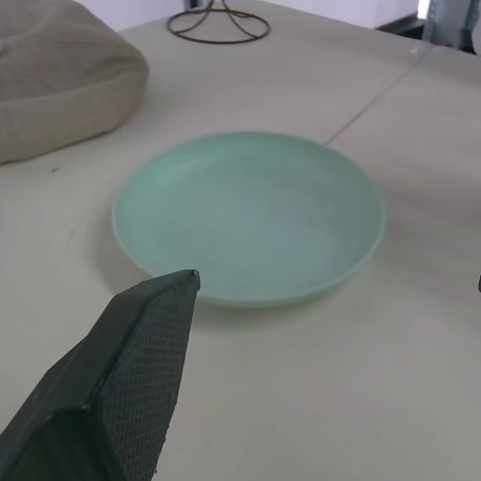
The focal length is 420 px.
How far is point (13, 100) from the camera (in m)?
0.392
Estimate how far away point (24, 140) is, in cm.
38.0
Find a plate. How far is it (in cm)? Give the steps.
Position in the image: (248, 215)
Endpoints: (111, 219), (385, 219)
Size in pixels = 385 - 111 = 274 px
Physical size: about 20.6 cm
Depth = focal length * physical size / size in pixels = 420 * 20.6 / 274 = 31.6 cm
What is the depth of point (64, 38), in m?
0.442
